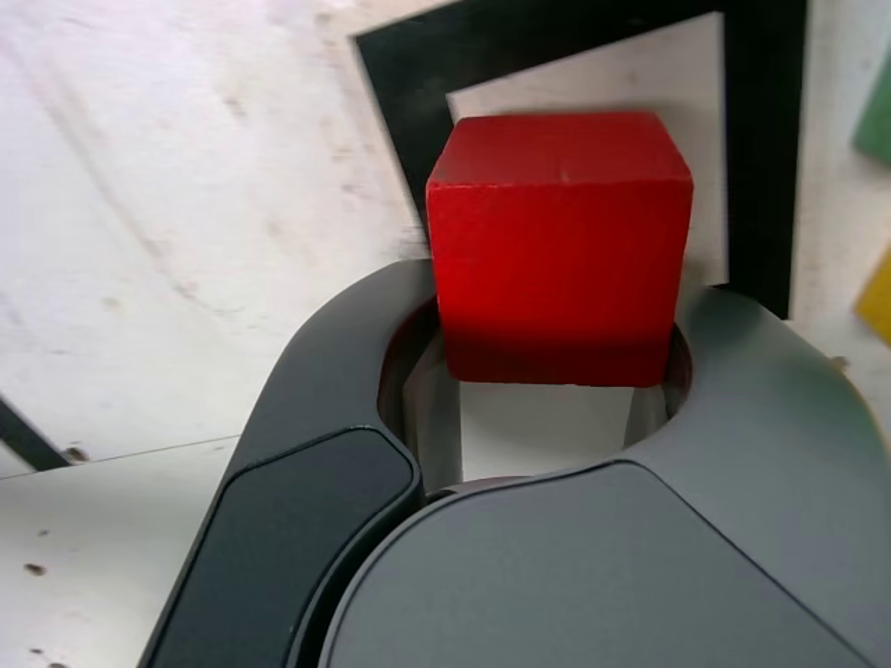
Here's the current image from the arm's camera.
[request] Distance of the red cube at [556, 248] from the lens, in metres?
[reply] The camera sees the red cube at [556, 248] at a depth of 0.087 m.
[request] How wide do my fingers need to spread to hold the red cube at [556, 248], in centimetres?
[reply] The red cube at [556, 248] is roughly 4.0 cm across.
